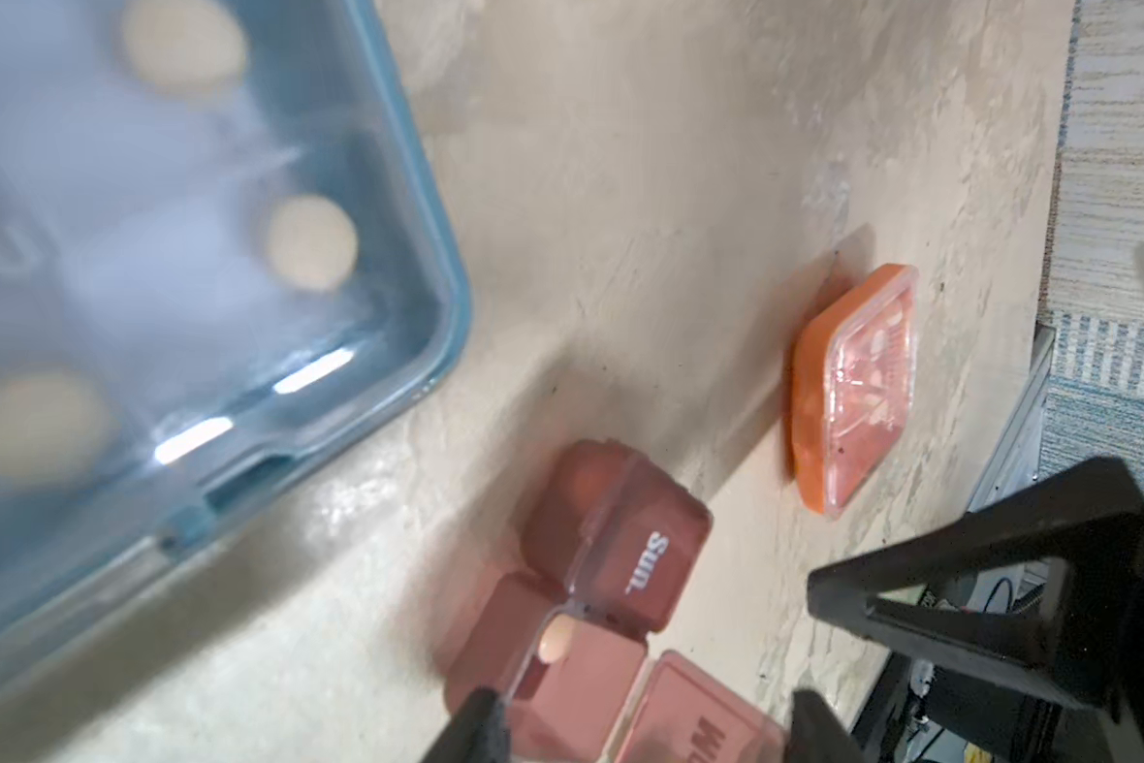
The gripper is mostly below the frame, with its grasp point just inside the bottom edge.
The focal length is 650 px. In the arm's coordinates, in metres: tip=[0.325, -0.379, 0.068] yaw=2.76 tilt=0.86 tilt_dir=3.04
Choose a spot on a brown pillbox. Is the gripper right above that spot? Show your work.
Brown pillbox: at (608, 558)
Where the gripper would land: (520, 629)
Gap right in the picture: about 0.019 m
Gap up in the picture: about 0.007 m
Picture right, in the arm's axes = (cos(yaw), sin(yaw)) = (cos(2.76), sin(2.76)) = (-0.928, 0.372)
Picture up, in the arm's axes = (-sin(yaw), cos(yaw)) = (-0.372, -0.928)
Move = gap right * picture right + gap up * picture up = 0.019 * (-0.928, 0.372) + 0.007 * (-0.372, -0.928) = (-0.020, 0.001) m
New position = tip + move = (0.325, -0.379) + (-0.020, 0.001) = (0.305, -0.378) m
Length of the move = sqrt((-0.020)^2 + 0.001^2) = 0.02002 m
Lined up (within 0.02 m)? 0.02002 >= 0.02, so no
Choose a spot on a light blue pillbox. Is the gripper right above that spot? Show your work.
Light blue pillbox: at (53, 195)
Where the gripper would land: (520, 629)
Gap right in the picture: about -0.048 m
Gap up in the picture: about 0.071 m
Picture right, in the arm's axes = (cos(yaw), sin(yaw)) = (cos(2.76), sin(2.76)) = (-0.928, 0.372)
Picture up, in the arm's axes = (-sin(yaw), cos(yaw)) = (-0.372, -0.928)
Move = gap right * picture right + gap up * picture up = -0.048 * (-0.928, 0.372) + 0.071 * (-0.372, -0.928) = (0.018, -0.084) m
New position = tip + move = (0.325, -0.379) + (0.018, -0.084) = (0.343, -0.463) m
Length of the move = sqrt(0.018^2 + (-0.084)^2) = 0.086 m
Lined up (within 0.02 m)? 0.086 >= 0.02, so no
